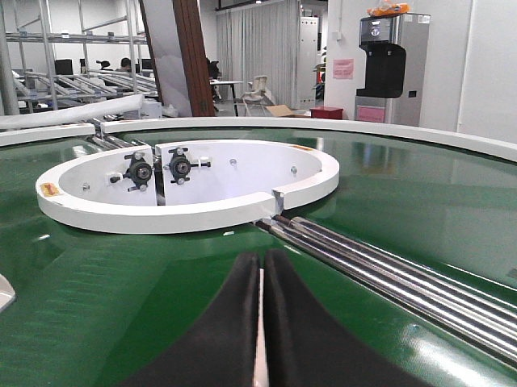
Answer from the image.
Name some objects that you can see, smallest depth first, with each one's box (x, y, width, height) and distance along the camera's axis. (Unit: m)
1. metal rod: [267, 218, 250, 147]; 0.412 m
2. black valve: [123, 152, 30, 39]; 1.043 m
3. black valve: [168, 148, 23, 37]; 1.116 m

